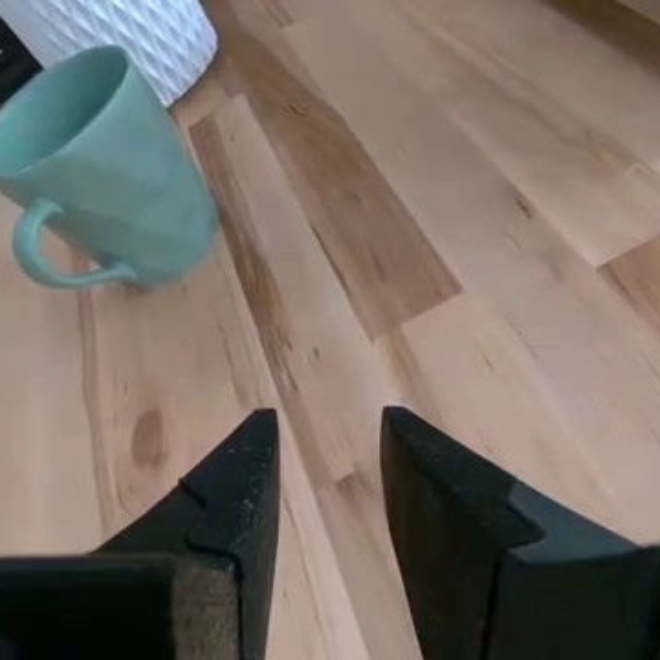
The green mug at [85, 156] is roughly 3.3 inches across.
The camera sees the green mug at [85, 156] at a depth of 10.0 inches.
